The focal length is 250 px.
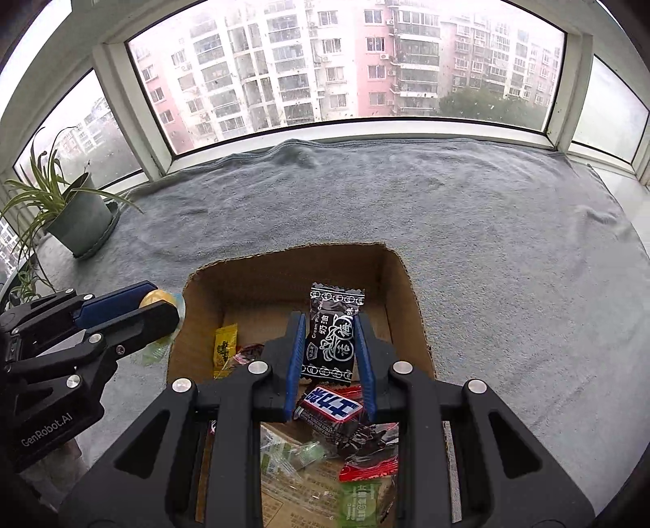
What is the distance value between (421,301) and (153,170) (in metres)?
0.506

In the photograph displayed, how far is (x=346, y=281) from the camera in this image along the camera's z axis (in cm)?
21.4

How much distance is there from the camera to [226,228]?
0.307 m

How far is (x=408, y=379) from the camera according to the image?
0.234ft

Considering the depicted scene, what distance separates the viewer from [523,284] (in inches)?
8.24

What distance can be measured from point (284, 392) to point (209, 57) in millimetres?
463

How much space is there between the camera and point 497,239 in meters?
0.247

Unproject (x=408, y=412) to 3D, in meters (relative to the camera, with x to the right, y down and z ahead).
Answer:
(0.024, 0.044, 0.059)

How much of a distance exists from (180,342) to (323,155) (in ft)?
1.081

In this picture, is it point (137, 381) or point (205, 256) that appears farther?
point (205, 256)

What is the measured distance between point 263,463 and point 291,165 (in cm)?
37.5

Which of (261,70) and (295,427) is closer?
(295,427)

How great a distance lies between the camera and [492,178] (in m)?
0.314

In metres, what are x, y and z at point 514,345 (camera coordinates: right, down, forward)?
(0.177, 0.084, 0.175)

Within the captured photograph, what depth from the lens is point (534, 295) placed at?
199 mm

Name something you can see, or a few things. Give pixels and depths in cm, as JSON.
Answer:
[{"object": "grey towel", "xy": [487, 227], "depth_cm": 25.9}, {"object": "black plum-candy packet", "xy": [331, 334], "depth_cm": 11.9}, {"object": "yellow sachet", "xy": [224, 349], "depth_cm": 19.0}]

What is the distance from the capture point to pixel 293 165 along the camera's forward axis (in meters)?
0.369

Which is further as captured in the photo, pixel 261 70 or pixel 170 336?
pixel 261 70
